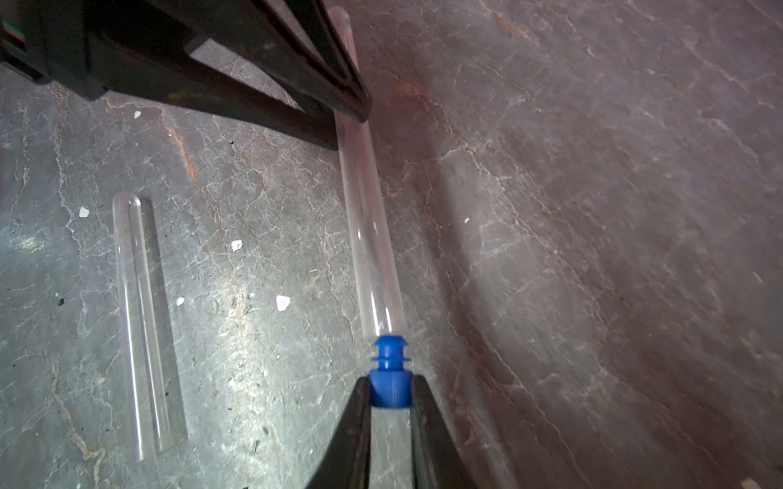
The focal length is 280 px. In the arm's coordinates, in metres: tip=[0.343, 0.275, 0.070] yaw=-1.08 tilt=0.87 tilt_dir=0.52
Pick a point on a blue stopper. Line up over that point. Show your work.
Blue stopper: at (389, 369)
Going straight down, the gripper lands at: (389, 396)
Error right in the picture ≈ 0.001 m
Error up in the picture ≈ 0.008 m
Picture right, in the arm's axes = (cos(yaw), sin(yaw)) = (cos(-1.08), sin(-1.08)) = (0.471, -0.882)
Picture up, in the arm's axes = (-sin(yaw), cos(yaw)) = (0.882, 0.471)
Move = error right * picture right + error up * picture up = 0.001 * (0.471, -0.882) + 0.008 * (0.882, 0.471) = (0.008, 0.003) m
Target = tip + move = (0.343, 0.275) + (0.008, 0.003) = (0.351, 0.278) m
Distance to move = sqrt(0.008^2 + 0.003^2) = 0.009 m
Lined up to begin with (within 0.02 m)? 0.009 < 0.02, so yes
